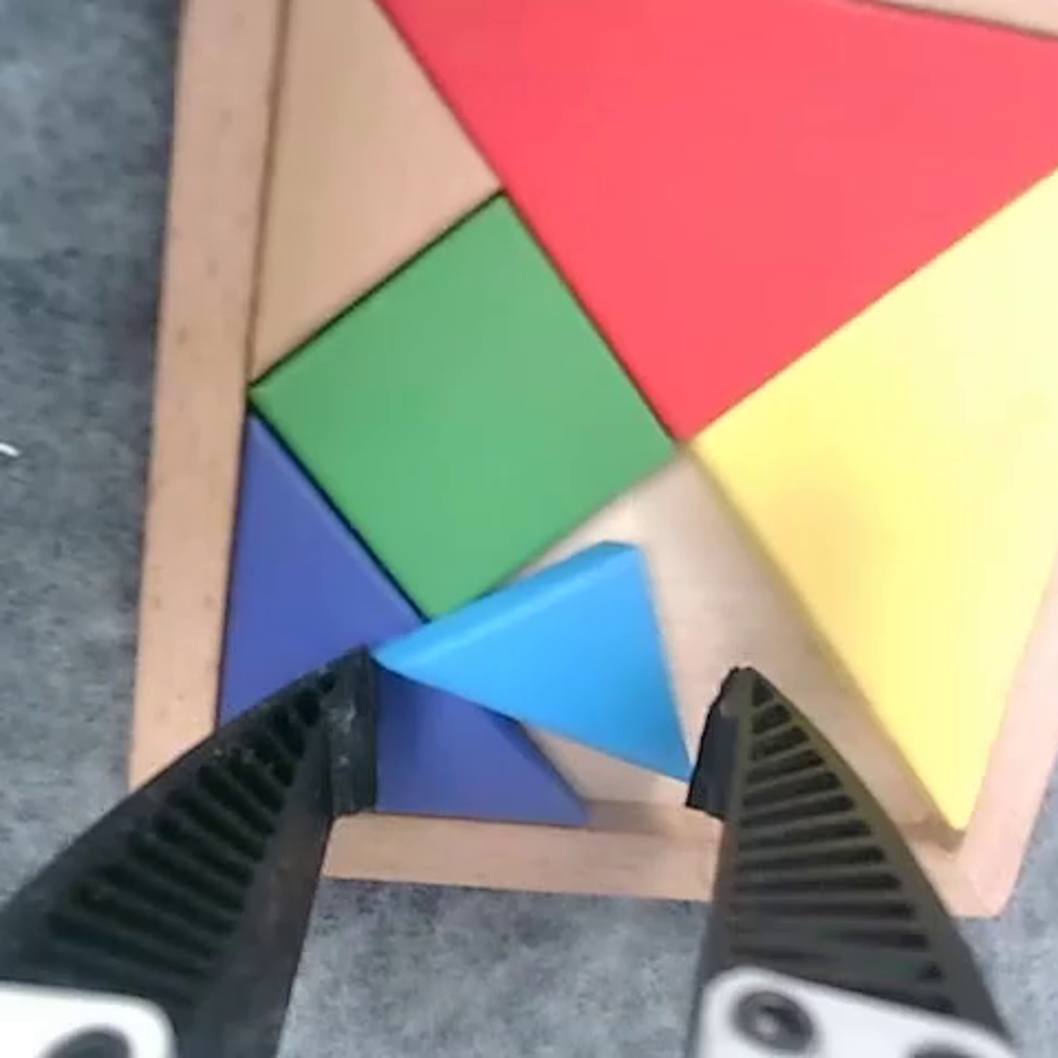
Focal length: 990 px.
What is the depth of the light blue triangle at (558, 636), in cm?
12.1
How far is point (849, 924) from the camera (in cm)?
8.3
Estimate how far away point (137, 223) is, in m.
0.11
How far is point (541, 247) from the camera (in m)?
0.11
